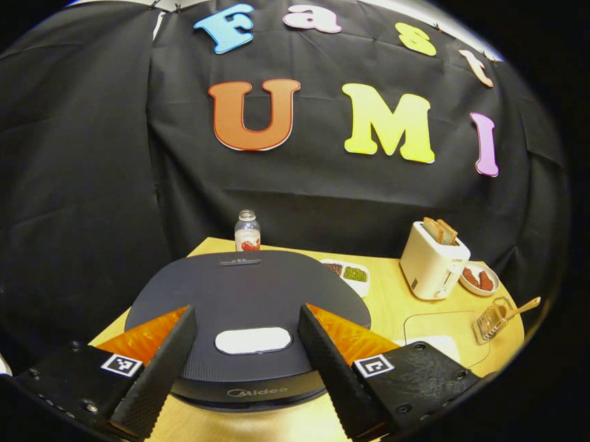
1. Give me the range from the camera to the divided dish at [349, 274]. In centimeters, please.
54.1 centimeters
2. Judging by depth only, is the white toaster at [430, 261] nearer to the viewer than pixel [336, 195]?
Yes
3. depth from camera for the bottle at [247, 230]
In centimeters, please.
49.1 centimeters
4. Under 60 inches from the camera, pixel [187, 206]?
Yes
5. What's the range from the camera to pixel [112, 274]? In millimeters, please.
551 millimeters
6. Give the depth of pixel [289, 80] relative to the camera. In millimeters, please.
559 millimeters
